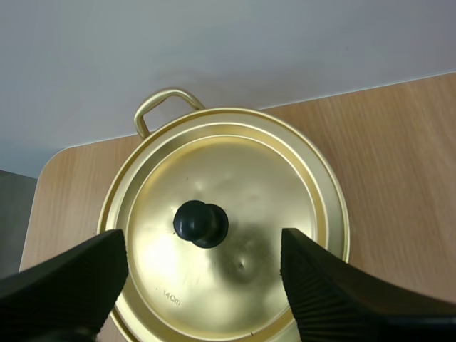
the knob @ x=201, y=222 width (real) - 1in
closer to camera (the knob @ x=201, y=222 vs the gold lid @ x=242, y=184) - The knob
